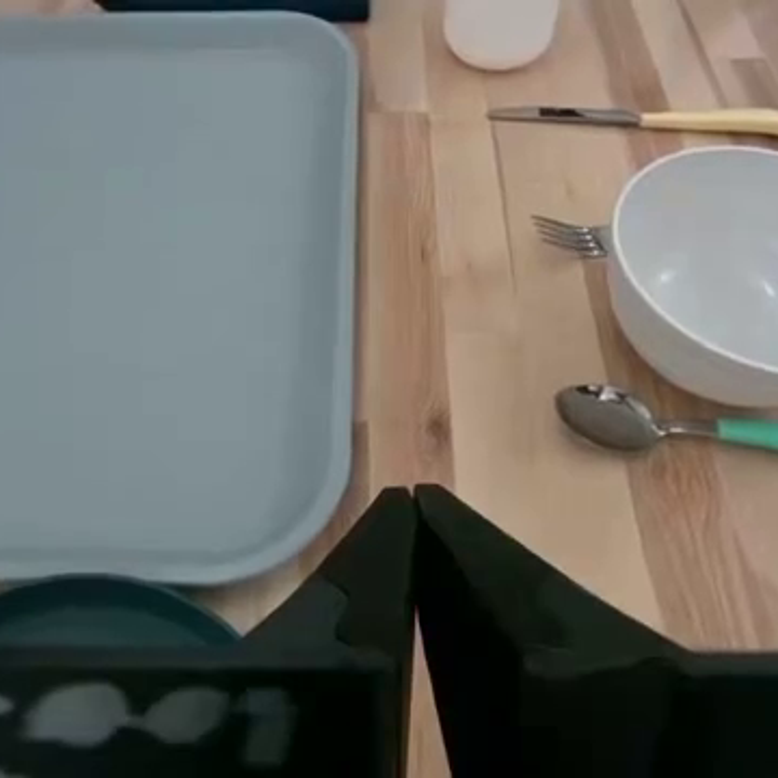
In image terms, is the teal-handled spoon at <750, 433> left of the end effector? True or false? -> false
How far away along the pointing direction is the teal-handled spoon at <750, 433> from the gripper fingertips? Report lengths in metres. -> It's 0.230 m.
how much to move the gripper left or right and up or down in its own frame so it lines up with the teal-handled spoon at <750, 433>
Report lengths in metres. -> Go 0.191 m to the right and 0.083 m down.
